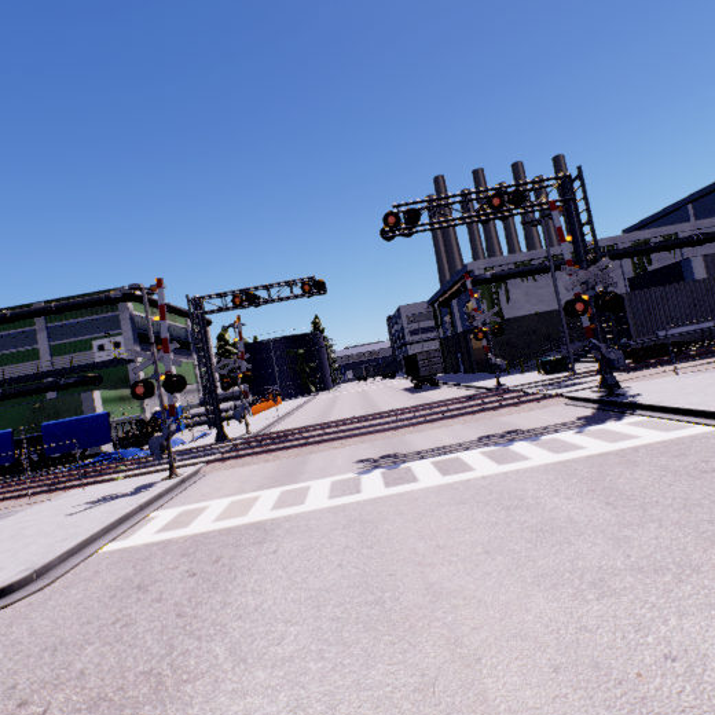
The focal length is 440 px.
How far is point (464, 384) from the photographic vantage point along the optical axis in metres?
35.2

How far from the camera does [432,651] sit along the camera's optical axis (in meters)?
4.43

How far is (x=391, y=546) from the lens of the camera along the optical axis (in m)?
7.15

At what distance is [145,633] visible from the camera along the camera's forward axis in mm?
5918

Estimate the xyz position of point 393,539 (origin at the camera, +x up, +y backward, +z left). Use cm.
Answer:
(-305, -741, -61)

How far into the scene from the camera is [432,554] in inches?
259

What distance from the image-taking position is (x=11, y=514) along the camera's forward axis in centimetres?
1642

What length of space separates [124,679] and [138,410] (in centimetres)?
4101

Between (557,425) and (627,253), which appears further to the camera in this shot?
(627,253)

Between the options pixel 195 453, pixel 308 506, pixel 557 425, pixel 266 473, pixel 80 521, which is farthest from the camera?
pixel 195 453

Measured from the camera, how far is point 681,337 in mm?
23429

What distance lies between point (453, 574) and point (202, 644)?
322 centimetres

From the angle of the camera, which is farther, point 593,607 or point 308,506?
point 308,506

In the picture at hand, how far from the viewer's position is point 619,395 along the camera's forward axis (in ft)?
51.2

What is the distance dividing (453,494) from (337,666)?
5.18m

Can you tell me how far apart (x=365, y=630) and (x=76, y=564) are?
24.0 feet

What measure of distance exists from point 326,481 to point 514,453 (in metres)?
5.17

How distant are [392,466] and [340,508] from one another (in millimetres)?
3277

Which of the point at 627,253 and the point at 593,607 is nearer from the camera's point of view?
the point at 593,607

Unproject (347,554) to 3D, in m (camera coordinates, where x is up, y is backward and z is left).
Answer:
(-3.19, -7.17, 0.16)

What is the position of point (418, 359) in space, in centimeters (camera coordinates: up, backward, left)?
(-20, -4072, -570)

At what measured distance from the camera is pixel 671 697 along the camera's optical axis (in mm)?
3359

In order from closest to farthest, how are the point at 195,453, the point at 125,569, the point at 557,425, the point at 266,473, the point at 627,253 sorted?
the point at 125,569, the point at 557,425, the point at 266,473, the point at 195,453, the point at 627,253
